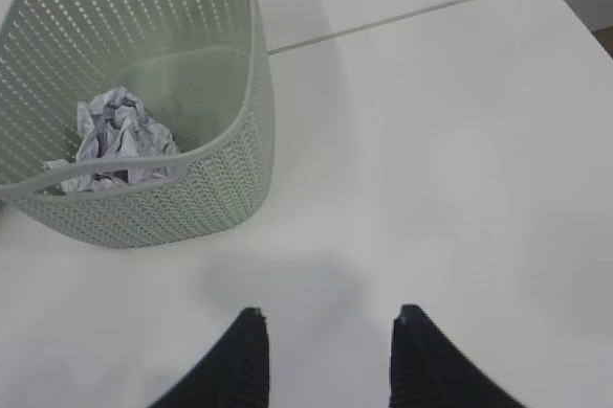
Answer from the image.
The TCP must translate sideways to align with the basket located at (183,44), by 10.7 centimeters left.
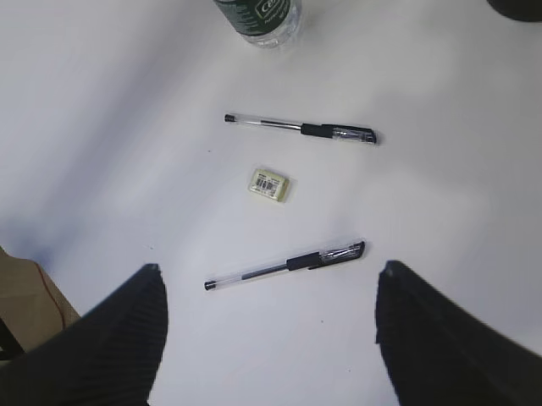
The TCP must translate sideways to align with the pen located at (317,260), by 4.4 centimeters right.
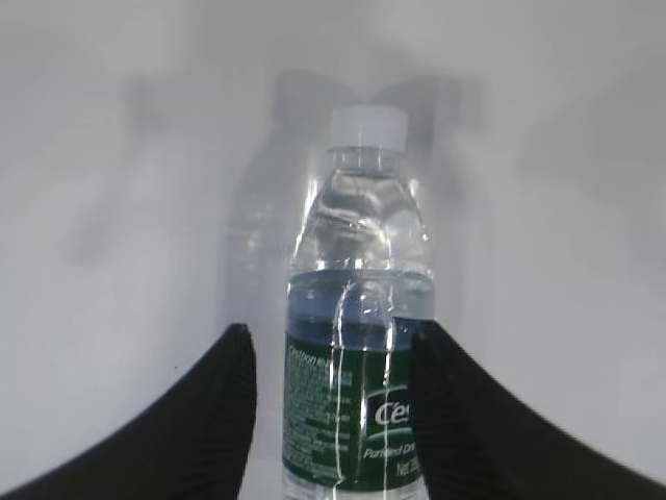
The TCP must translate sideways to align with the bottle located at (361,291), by 1.3 centimeters right.
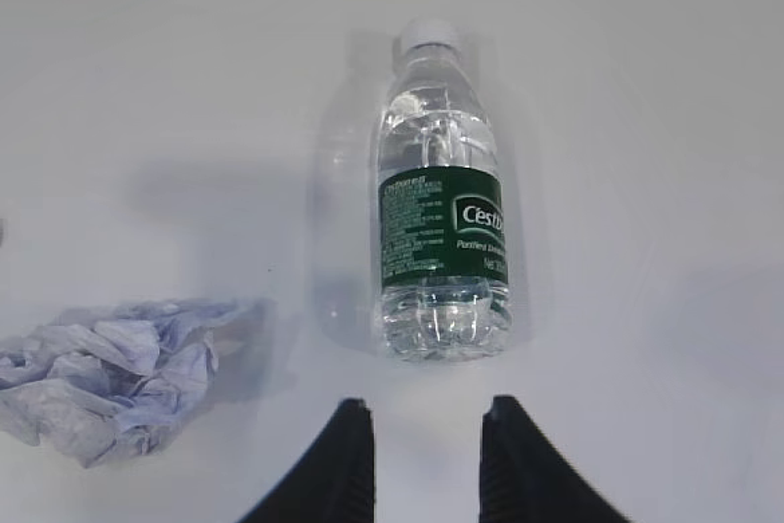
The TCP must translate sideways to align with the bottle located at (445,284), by 1.2 centimeters right.
